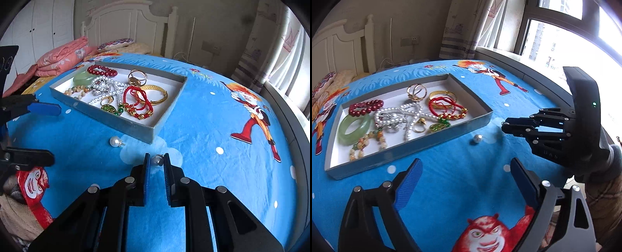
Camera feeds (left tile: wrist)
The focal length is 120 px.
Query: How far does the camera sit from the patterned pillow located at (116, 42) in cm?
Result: Approx. 84 centimeters.
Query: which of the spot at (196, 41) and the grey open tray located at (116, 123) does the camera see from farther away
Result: The spot at (196, 41).
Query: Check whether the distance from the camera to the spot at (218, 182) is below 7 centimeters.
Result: Nope.
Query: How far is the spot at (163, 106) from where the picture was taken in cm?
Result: Approx. 20 centimeters.
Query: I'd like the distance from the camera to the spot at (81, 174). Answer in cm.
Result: Approx. 11 centimeters.
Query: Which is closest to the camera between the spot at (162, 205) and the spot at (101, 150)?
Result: The spot at (162, 205).
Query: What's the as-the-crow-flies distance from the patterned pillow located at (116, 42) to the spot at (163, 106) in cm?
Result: Approx. 104 centimeters.
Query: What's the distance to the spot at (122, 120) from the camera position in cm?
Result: Approx. 14 centimeters.
